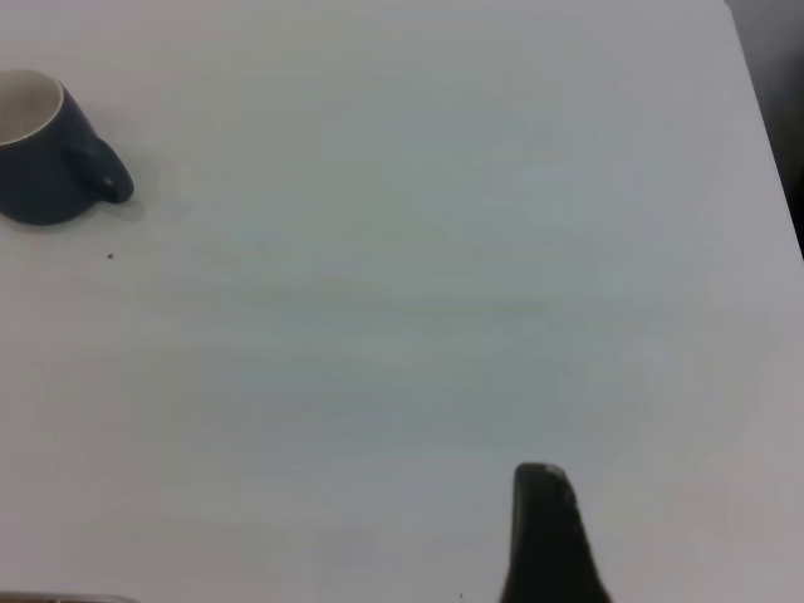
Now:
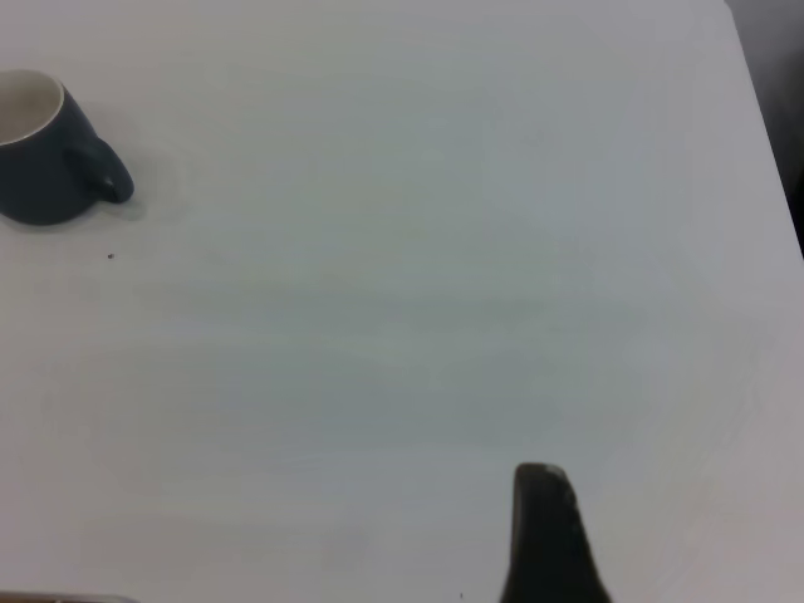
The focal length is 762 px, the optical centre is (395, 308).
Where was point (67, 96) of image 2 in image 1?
[66, 96]
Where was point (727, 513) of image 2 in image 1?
[727, 513]
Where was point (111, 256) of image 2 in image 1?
[110, 257]
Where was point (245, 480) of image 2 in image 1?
[245, 481]
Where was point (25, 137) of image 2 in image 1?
[25, 137]
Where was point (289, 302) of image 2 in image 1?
[289, 302]
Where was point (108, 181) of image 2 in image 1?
[108, 181]
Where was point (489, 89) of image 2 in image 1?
[488, 89]
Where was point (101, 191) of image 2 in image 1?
[100, 191]
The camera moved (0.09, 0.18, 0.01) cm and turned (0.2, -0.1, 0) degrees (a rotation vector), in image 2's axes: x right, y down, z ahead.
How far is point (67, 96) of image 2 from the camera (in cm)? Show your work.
Match in image 1: (66, 96)
Lens distortion: small
With the camera's turn undone = (66, 96) rotated by (-0.2, 0.1, 0) degrees = (68, 99)
Disparity in y = 99 - 96 = 3 px, too small to triangulate
Estimated depth: about 53.4 cm
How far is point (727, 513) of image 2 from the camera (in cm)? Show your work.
Match in image 1: (727, 513)
Lens distortion: small
With the camera's turn undone = (727, 513) rotated by (-0.2, 0.1, 0) degrees = (729, 516)
Disparity in y = 516 - 513 = 3 px, too small to triangulate
Estimated depth: about 46.5 cm
